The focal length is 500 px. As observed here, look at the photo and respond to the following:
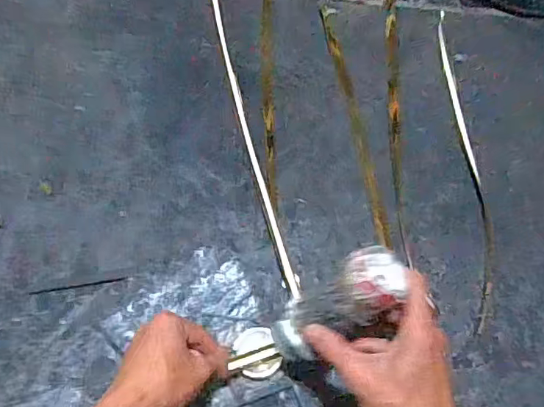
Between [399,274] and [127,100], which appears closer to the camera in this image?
[399,274]

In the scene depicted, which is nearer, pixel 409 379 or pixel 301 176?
pixel 409 379

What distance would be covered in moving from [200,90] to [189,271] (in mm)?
244

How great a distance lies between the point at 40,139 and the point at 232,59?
0.264m

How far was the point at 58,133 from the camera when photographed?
0.608m

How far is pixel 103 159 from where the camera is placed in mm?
610

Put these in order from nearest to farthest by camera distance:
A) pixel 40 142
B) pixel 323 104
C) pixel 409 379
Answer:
pixel 409 379
pixel 40 142
pixel 323 104

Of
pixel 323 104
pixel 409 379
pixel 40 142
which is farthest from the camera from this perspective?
pixel 323 104

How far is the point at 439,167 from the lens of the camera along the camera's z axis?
64.5cm

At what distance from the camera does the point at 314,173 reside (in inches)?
25.10

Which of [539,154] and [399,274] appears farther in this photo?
[539,154]

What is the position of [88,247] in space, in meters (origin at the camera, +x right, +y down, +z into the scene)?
(-0.210, 0.050, 0.571)

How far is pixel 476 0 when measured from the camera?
2.450ft

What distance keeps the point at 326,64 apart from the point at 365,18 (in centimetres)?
10.1

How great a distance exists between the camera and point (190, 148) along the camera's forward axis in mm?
630

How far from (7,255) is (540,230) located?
24.06 inches

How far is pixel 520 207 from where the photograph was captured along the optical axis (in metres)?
0.614

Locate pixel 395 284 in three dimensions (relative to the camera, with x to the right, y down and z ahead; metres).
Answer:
(0.094, 0.062, 0.388)

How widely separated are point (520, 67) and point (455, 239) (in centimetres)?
26.2

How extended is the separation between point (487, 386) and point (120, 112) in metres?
0.530

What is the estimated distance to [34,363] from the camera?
50.2cm

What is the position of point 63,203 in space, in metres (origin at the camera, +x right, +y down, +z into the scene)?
(-0.245, 0.000, 0.584)

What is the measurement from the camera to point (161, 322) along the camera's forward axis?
44.1 centimetres
